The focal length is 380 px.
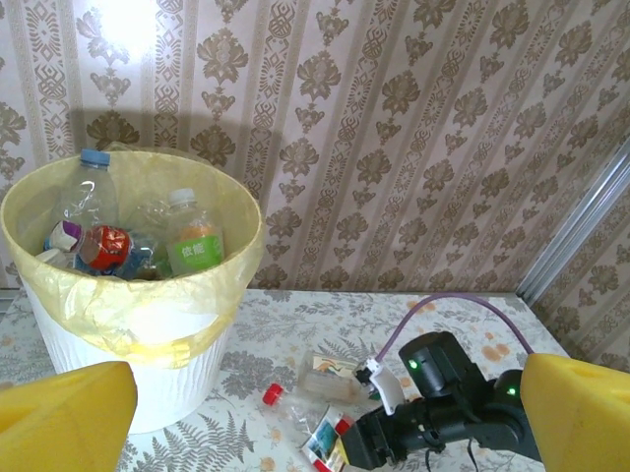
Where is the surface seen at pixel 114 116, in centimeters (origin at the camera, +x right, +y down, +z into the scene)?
(-28.9, -17.1, 54.0)

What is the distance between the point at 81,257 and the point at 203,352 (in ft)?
0.575

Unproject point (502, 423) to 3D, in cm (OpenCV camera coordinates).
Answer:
(18.5, 18.8, 38.2)

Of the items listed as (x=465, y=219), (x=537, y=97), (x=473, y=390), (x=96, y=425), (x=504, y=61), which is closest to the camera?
(x=96, y=425)

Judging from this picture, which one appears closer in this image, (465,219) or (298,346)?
(298,346)

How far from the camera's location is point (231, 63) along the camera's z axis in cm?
53.5

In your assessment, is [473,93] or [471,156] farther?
[471,156]

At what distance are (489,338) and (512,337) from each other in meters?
0.068

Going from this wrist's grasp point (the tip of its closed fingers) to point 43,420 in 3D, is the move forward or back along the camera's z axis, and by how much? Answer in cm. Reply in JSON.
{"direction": "back", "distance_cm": 2.7}

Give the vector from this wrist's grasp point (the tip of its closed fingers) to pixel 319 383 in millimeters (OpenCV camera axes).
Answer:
(0, 201, 518)

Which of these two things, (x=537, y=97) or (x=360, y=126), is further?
(x=537, y=97)

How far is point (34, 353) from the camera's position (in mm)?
563

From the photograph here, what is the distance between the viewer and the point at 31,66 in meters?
0.480

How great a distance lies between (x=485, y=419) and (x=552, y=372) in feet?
1.243

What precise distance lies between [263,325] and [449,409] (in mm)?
375

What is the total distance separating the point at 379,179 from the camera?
28.20 inches

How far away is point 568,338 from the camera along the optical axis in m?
0.933

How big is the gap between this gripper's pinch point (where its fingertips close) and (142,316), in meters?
0.297

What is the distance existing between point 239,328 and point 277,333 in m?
0.069

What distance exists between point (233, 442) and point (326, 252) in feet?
1.281

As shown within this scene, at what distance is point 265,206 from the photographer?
0.691 meters

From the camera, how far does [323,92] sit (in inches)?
23.28

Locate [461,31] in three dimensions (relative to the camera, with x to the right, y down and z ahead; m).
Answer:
(0.219, -0.314, 0.582)

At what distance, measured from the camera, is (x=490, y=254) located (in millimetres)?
927

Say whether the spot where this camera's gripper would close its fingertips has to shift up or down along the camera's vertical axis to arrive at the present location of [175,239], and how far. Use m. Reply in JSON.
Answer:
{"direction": "up", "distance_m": 0.031}

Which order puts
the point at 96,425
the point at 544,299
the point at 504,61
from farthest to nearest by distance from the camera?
the point at 544,299, the point at 504,61, the point at 96,425

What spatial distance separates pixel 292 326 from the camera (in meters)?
0.731
